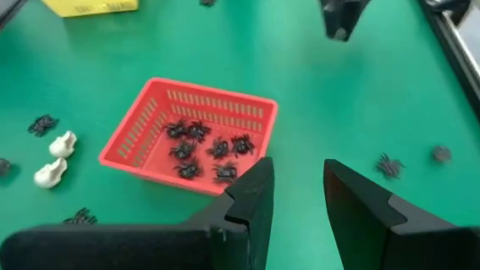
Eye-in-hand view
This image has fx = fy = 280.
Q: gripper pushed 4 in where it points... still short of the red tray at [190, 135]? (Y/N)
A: Y
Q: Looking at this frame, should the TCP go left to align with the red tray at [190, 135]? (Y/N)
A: Y
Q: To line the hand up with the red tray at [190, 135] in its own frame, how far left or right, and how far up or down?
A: 4.4 in to the left, 3.0 in down
